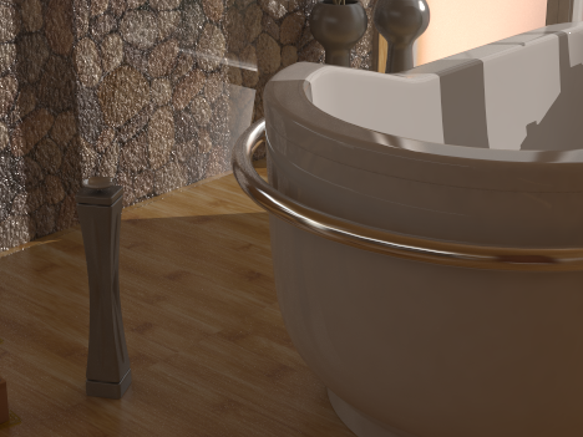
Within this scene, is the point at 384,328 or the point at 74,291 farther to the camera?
the point at 74,291

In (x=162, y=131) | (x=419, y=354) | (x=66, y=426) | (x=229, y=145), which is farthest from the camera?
(x=229, y=145)

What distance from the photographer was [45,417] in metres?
2.32

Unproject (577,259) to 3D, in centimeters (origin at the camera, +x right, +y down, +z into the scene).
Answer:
(44, 6, 170)

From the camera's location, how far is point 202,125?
11.6 ft

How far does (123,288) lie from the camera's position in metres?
2.89

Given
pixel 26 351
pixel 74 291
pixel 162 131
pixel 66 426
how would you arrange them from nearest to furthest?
pixel 66 426
pixel 26 351
pixel 74 291
pixel 162 131

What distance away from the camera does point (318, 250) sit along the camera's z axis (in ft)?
6.45

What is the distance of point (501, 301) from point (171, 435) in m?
0.80

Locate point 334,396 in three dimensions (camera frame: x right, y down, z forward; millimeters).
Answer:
(89, 369, 2340)

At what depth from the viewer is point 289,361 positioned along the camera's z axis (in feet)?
8.34

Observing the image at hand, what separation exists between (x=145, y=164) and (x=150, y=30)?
0.42m

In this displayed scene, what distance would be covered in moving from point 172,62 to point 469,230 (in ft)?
5.88

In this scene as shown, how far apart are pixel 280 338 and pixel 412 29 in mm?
1545

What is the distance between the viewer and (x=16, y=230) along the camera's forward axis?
3.08 m

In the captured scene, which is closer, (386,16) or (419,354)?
(419,354)

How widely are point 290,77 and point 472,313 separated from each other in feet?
2.10

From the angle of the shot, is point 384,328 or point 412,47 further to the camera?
point 412,47

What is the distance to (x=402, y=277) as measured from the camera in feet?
6.08

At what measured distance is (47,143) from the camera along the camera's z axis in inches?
121

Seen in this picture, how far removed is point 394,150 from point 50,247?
1.61 meters

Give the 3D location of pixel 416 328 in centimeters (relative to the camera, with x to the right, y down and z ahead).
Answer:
(21, 18, 188)

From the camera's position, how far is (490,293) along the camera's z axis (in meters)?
1.81
